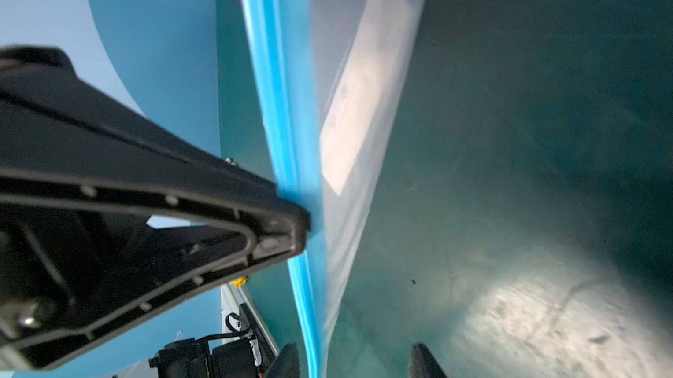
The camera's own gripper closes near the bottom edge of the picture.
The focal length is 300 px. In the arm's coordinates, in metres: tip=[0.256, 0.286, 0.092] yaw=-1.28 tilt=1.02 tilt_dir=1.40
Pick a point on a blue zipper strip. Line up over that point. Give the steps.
Blue zipper strip: at (281, 86)
Going straight down, the gripper lands at: (492, 304)
Offset right in the image ≈ 0.011 m (as if seen from straight overhead; perspective puts the point's pixel left of the landing spot)
Offset up in the image ≈ 0.075 m
Image right, in the arm's axes = (cos(yaw), sin(yaw)) = (cos(-1.28), sin(-1.28)) = (0.287, -0.958)
Image up, in the arm's axes = (-sin(yaw), cos(yaw)) = (0.958, 0.287)
Move = offset right × image right + offset up × image up = 0.011 × (0.287, -0.958) + 0.075 × (0.958, 0.287) = (0.075, 0.011) m
New position = tip + move = (0.256, 0.286) + (0.075, 0.011) = (0.331, 0.297) m
Distance to move = √(0.075² + 0.011²) = 0.076 m
Lined up before moving (within 0.02 m)? 0.076 ≥ 0.02, so no
